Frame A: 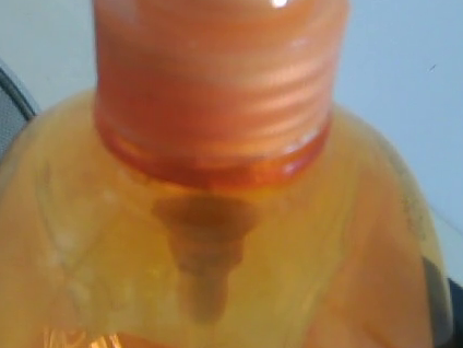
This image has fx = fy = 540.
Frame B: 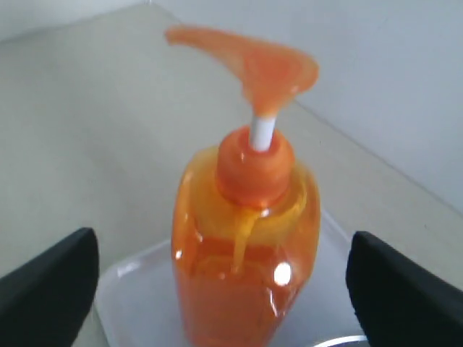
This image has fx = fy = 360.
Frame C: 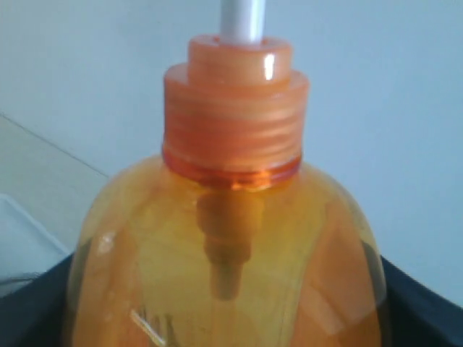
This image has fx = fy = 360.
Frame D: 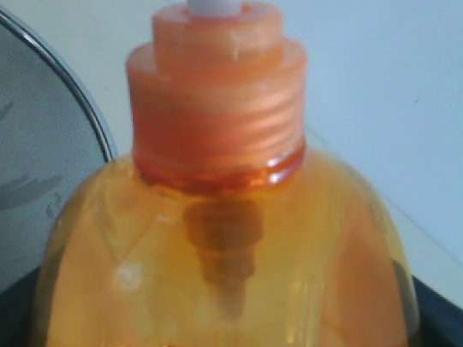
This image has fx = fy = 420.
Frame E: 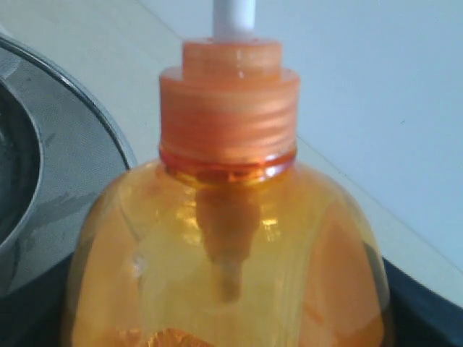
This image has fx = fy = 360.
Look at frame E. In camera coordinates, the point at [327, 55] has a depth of 35 centimeters.
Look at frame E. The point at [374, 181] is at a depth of 42 centimeters.
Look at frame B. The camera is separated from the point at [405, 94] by 43 centimeters.
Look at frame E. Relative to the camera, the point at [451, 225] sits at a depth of 42 centimeters.
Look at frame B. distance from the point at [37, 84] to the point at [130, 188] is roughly 26 centimeters
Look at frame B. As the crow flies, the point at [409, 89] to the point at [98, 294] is 40 centimeters.
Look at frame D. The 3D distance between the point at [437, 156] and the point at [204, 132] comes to 22 centimeters.
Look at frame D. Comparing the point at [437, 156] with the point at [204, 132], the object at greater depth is the point at [437, 156].
